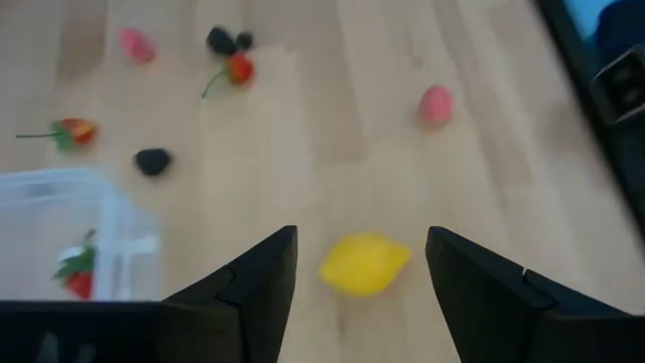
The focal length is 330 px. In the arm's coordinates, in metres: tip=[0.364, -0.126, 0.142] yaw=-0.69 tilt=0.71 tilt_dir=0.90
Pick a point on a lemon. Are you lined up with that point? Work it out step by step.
Lemon: at (365, 264)
Spot straight below the gripper: (344, 274)
Error right in the image ~ 0.013 m
Error up in the image ~ 0.006 m
Image right, in the arm's axes = (cos(yaw), sin(yaw)) = (cos(-0.69), sin(-0.69)) = (0.771, -0.637)
Image up, in the arm's axes = (-sin(yaw), cos(yaw)) = (0.637, 0.771)
Move = error right * image right + error up * image up = 0.013 * (0.771, -0.637) + 0.006 * (0.637, 0.771) = (0.014, -0.004) m
New position = tip + move = (0.364, -0.126) + (0.014, -0.004) = (0.378, -0.130) m
Distance to move = sqrt(0.014**2 + (-0.004)**2) = 0.015 m
Lined up (within 0.02 m)? 0.015 < 0.02, so yes
